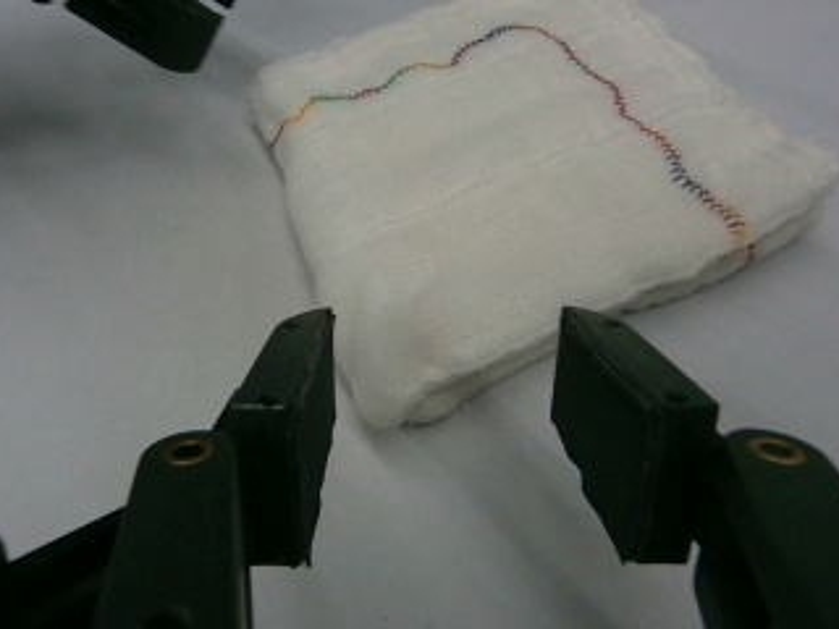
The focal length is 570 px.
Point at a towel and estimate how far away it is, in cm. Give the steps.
Pixel: (525, 197)
Edges: (305, 259), (745, 104)
Apparent span = sqrt((745 - 305)**2 + (259 - 104)**2) = 467 px
Actual span ~ 13.6 cm
Depth = focal length * actual span / apparent span = 570 * 13.6 / 467 = 16.6 cm
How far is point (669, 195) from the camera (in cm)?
15.0
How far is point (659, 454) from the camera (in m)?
0.07
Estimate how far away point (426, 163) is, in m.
0.17
